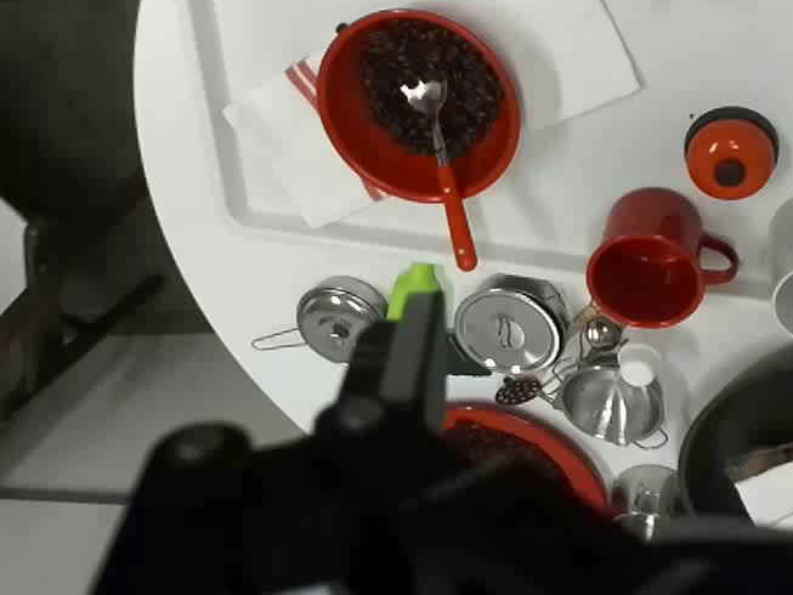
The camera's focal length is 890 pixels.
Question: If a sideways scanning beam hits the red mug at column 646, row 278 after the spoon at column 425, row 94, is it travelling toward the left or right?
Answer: Right

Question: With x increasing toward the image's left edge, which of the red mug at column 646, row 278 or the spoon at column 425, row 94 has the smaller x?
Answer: The red mug

